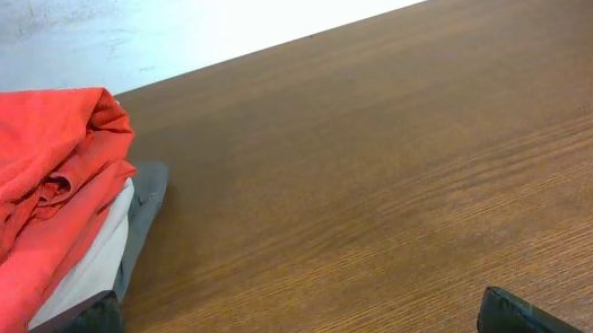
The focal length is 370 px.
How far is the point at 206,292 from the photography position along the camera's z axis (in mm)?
276

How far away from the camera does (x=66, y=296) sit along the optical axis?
223 millimetres

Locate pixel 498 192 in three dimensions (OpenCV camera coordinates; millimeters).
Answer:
(166, 21, 296)

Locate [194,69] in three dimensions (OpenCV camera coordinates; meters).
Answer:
(-0.163, -0.156, 0.597)

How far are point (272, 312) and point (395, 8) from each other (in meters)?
0.570

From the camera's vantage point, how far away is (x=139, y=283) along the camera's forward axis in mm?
294

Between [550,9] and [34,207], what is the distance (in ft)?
2.176

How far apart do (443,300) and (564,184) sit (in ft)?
0.493

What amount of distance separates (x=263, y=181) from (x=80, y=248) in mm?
170

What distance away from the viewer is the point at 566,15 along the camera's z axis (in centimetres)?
50.8

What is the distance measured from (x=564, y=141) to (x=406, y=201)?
0.160m

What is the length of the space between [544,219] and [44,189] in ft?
1.104

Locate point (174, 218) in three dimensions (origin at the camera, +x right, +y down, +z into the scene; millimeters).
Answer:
(-114, 49, 343)

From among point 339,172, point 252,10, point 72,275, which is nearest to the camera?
point 72,275

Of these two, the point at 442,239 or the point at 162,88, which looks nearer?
the point at 442,239

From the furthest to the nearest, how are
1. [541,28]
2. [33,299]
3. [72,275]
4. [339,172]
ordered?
[541,28]
[339,172]
[72,275]
[33,299]

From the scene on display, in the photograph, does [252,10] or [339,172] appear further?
[252,10]

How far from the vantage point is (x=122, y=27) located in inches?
21.03

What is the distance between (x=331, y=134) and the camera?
0.397m

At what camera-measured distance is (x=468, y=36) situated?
512 mm

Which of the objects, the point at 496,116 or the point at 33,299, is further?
the point at 496,116

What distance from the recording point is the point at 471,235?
10.64 inches

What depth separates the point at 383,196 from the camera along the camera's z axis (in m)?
0.316
